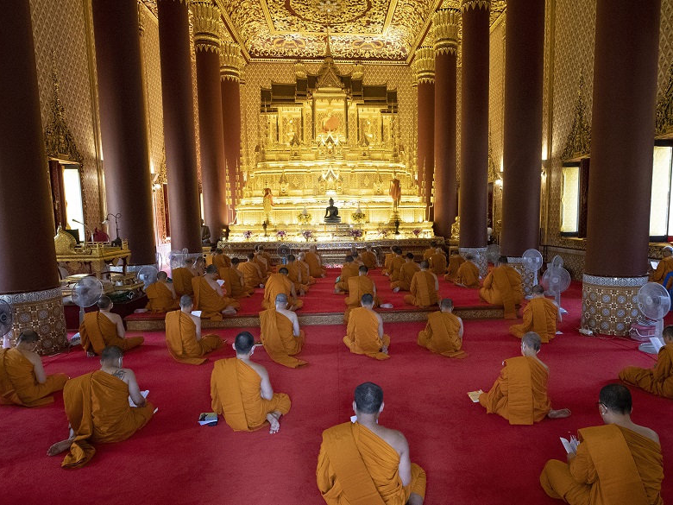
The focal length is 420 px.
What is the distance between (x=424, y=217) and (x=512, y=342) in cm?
1209

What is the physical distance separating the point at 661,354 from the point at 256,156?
1688 centimetres

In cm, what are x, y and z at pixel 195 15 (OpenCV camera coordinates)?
(-495, -830, 1474)

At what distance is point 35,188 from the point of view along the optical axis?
19.2 feet

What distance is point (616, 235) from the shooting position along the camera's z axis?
6.25 meters

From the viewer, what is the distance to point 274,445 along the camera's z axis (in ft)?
11.8

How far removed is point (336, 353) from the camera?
234 inches

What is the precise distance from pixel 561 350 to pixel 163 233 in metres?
15.3

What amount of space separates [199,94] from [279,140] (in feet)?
16.4

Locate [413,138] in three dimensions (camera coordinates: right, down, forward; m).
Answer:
(3.53, -5.20, 19.01)

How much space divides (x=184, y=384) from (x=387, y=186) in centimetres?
1464

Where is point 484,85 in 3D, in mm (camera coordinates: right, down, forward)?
(3984, -4504, 11161)

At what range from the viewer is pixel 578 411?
4.01 m

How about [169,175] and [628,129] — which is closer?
[628,129]

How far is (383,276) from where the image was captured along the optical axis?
1174 centimetres

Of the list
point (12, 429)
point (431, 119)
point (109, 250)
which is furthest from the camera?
point (431, 119)

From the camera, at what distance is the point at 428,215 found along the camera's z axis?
58.9ft

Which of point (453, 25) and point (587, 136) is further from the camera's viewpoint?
point (453, 25)

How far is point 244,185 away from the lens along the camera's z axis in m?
18.9

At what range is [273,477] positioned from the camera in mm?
3145

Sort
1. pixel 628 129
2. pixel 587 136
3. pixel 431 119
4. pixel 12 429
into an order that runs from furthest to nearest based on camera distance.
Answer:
pixel 431 119, pixel 587 136, pixel 628 129, pixel 12 429

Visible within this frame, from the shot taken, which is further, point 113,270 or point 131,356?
point 113,270

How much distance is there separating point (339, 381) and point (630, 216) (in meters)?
4.98
